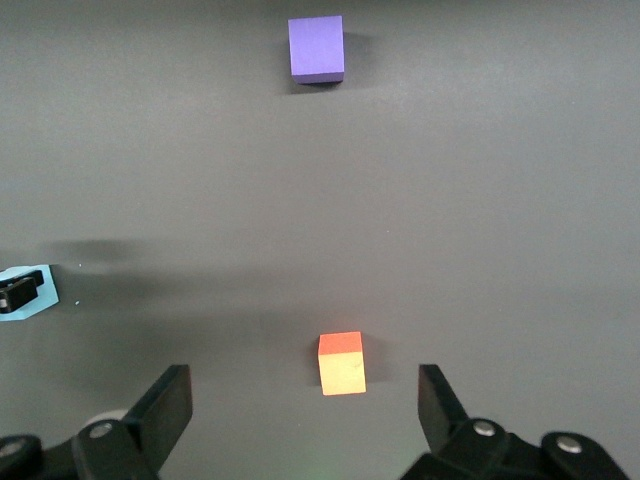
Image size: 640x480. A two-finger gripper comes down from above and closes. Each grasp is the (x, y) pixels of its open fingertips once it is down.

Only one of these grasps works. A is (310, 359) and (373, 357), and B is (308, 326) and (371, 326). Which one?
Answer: A

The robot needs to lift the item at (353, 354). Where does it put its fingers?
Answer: [[314, 363], [370, 359]]

